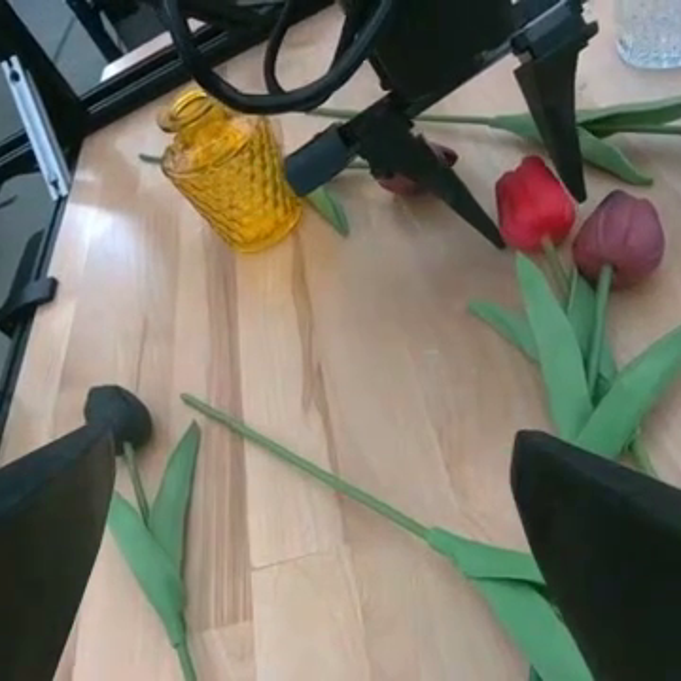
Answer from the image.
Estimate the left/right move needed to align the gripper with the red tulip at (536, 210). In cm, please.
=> 11.7 centimeters to the right
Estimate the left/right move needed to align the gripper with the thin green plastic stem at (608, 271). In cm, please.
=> 13.4 centimeters to the right
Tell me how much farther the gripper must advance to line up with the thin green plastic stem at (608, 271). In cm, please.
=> 15.3 centimeters
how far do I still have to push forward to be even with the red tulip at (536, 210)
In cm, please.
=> 19.0 centimeters
